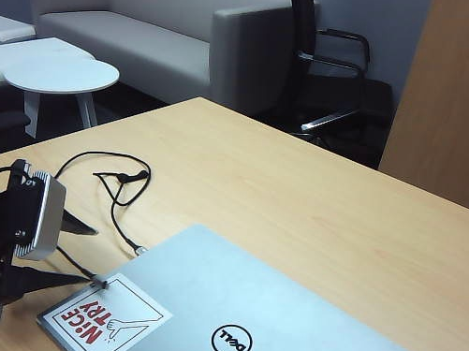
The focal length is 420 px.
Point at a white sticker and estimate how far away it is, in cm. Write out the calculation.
Position in the image: (99, 323)
Opposite edges: (69, 345), (143, 291)
Span in the image = √((143 - 69)² + (345 - 291)²) = 92 px
True span ≈ 9.0 cm
Depth = focal length · true span / span in the image = 420 · 9.0 / 92 = 41.1 cm
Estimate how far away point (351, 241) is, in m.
0.604
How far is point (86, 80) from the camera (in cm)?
200.3
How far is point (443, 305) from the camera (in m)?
0.513
